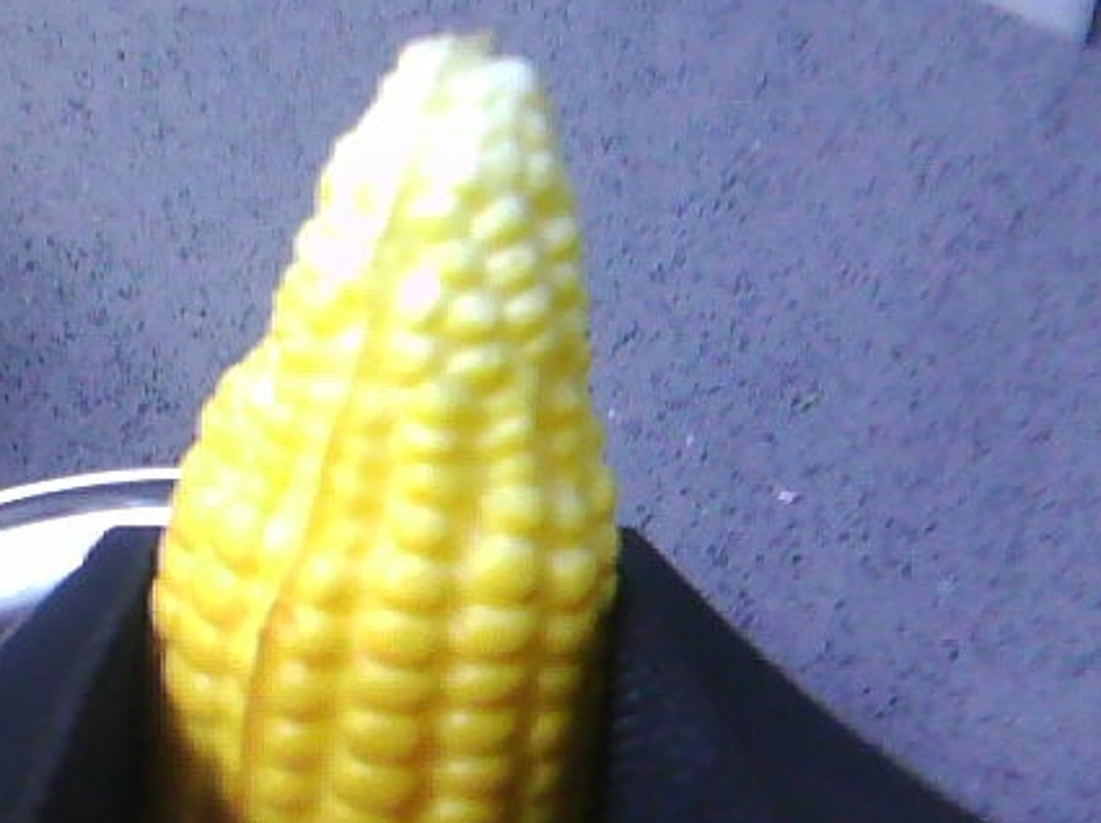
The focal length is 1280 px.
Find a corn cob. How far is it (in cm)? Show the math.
Position in the image: (387, 581)
Opposite edges: (177, 487), (615, 530)
Size in pixels = √((615 - 177)² + (530 - 487)²) = 440 px
True size ≈ 3.4 cm
Distance = focal length × true size / size in pixels = 1280 × 3.4 / 440 = 9.9 cm
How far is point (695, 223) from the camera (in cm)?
40.9
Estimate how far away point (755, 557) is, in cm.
33.7
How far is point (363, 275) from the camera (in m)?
0.094
